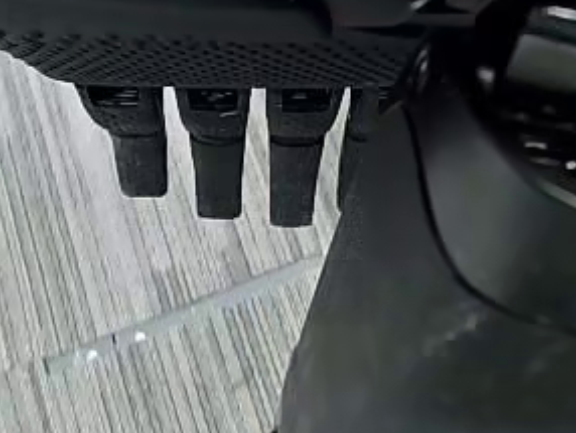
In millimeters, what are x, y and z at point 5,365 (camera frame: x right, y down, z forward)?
(-303, 158, 649)

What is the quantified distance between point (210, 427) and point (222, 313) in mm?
108

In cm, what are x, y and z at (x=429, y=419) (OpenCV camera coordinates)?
(1.5, 2.2, 7.0)

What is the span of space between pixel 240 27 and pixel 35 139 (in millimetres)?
685

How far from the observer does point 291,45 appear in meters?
0.07

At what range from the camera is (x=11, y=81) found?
0.70 metres

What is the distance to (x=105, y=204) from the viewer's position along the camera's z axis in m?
0.65

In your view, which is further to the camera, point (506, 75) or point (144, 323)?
point (144, 323)

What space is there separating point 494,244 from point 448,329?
11mm

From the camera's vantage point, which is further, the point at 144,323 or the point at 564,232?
the point at 144,323

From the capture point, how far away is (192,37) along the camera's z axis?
0.228 ft

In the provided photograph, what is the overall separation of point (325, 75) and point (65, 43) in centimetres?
3.4

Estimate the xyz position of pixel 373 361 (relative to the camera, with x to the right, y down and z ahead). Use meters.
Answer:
(0.010, 0.017, 0.072)

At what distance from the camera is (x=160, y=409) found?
1.998 ft

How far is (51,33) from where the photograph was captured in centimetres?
7.1

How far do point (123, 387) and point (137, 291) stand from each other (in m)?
0.10

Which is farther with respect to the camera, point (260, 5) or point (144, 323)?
point (144, 323)

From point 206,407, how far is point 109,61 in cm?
56.0

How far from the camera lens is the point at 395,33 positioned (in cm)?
6.6

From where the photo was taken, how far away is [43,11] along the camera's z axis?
0.06 m

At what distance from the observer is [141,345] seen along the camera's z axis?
0.62 m
